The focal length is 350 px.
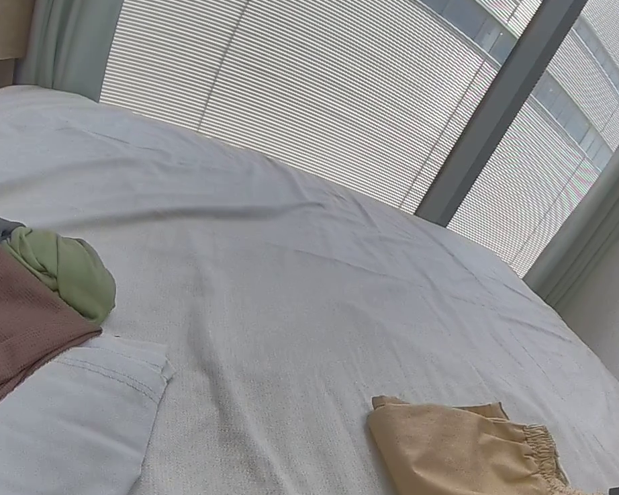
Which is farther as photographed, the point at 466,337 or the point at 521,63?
the point at 521,63

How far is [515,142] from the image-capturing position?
1379mm

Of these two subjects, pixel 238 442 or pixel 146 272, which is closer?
pixel 238 442

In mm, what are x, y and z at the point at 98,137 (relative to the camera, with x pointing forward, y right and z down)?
(708, -447, -249)

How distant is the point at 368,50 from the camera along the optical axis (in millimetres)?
1200

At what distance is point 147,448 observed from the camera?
0.210 metres

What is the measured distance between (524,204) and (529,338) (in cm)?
105.3

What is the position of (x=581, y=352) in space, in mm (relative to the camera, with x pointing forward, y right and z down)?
(869, 868, 295)

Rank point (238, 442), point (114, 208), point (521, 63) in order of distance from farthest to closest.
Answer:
1. point (521, 63)
2. point (114, 208)
3. point (238, 442)

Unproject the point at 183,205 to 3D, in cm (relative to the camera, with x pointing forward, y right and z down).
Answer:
(55.8, -19.9, -7.1)

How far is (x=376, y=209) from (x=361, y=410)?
2.911ft

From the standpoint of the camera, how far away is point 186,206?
55.9 cm

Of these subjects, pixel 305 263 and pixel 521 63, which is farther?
pixel 521 63

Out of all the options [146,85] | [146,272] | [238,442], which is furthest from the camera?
[146,85]

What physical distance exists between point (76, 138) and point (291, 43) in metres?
0.770

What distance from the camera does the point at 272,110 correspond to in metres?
1.236

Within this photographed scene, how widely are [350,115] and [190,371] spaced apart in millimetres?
1198

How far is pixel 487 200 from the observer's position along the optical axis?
4.905ft

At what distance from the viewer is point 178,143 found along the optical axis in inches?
35.04

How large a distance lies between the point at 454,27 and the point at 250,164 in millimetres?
958

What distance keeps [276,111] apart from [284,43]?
23.0 centimetres

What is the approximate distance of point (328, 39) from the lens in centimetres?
116.3

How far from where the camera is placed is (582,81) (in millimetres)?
1271
